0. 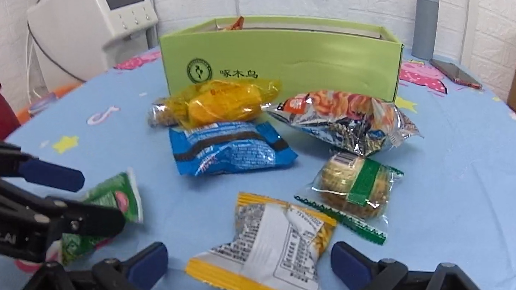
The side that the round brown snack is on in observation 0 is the right.
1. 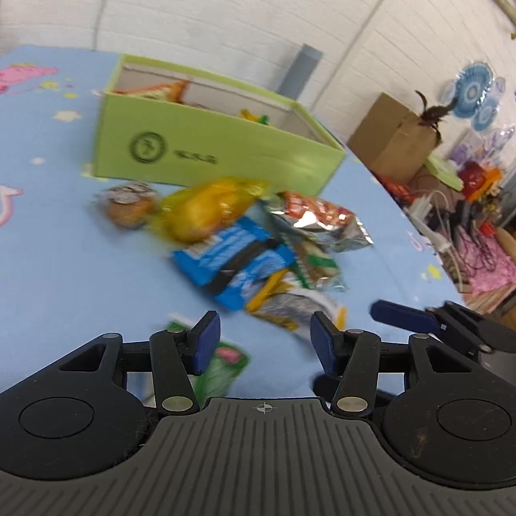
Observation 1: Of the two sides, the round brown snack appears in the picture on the left.
